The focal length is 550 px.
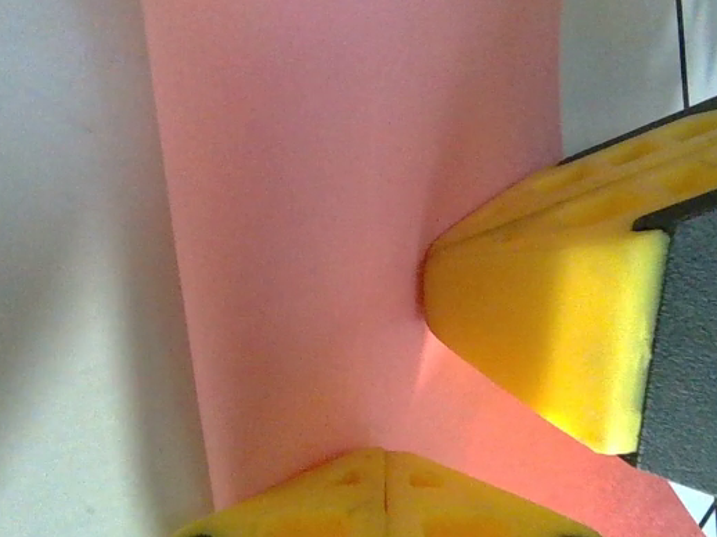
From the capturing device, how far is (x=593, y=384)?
0.239 ft

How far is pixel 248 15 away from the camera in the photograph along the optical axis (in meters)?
0.076

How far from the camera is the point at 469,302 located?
87 millimetres

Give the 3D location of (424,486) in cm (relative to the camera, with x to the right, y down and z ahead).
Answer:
(0.9, 3.1, 7.7)

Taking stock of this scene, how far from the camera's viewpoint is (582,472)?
13.6 cm

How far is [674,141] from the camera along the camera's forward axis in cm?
9.1

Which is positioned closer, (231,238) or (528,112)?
(231,238)

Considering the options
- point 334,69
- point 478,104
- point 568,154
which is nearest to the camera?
point 334,69

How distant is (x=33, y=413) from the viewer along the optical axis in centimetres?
6.2

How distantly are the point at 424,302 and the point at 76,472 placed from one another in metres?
0.057

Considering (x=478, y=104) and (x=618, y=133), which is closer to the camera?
(x=478, y=104)

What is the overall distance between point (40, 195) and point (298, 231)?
34 mm

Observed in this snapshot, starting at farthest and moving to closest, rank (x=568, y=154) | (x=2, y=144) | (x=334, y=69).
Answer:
(x=568, y=154), (x=334, y=69), (x=2, y=144)

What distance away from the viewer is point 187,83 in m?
0.071

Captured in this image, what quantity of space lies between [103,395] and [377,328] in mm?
43

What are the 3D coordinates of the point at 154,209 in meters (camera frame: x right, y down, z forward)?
(-0.026, -0.007, 0.069)

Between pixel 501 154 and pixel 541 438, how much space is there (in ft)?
0.214

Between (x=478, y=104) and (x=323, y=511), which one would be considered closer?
(x=323, y=511)

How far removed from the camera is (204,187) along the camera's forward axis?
73 millimetres

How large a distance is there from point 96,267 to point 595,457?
0.421 ft

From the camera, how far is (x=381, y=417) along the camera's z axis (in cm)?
9.4

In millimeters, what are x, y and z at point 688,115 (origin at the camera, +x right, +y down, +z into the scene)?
(62, -29, 101)

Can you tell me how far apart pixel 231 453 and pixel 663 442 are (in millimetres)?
60
